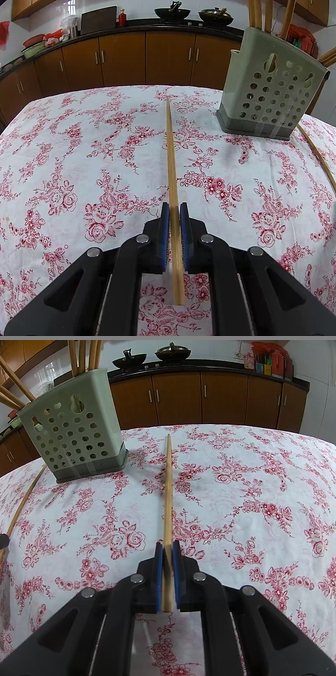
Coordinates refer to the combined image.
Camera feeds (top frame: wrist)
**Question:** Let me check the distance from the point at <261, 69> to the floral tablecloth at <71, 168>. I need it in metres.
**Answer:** 0.233 m

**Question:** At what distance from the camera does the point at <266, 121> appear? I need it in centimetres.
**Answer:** 18.3 cm

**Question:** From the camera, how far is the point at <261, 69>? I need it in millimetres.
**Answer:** 125 mm

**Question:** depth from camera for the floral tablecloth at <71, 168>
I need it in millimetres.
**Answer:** 153 mm

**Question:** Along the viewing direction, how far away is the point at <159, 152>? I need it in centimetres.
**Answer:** 17.2 cm

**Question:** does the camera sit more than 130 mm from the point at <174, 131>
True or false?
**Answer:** true

